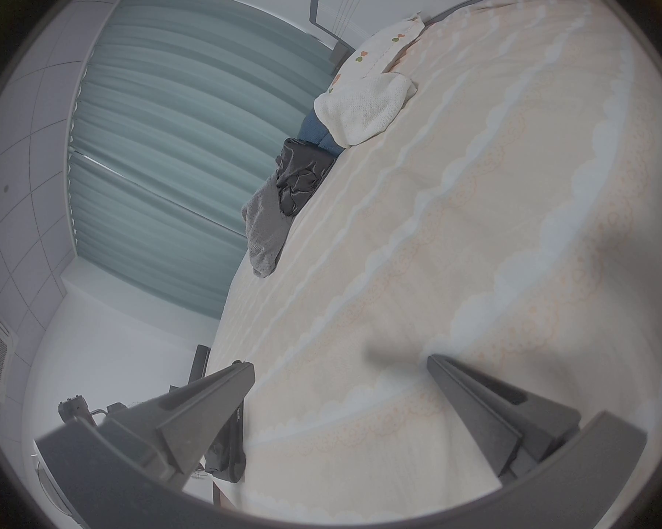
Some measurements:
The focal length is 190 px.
Prompt: So how far away from us is the surface at x=411, y=128 in this picture (mm)?
Response: about 176 mm

Prompt: Kindly provide the distance between the surface at x=472, y=212 and the surface at x=435, y=235. (in mm)
Response: about 26 mm

Prompt: At what distance from the camera does the surface at x=181, y=220 appear (mm)?
Response: about 1553 mm

Prompt: Determine whether the surface at x=435, y=235 is positioned farther from the camera than the surface at x=300, y=175.
Response: no

Prompt: Do you think the surface at x=404, y=154 or the surface at x=231, y=115 is closer to the camera?
Response: the surface at x=404, y=154

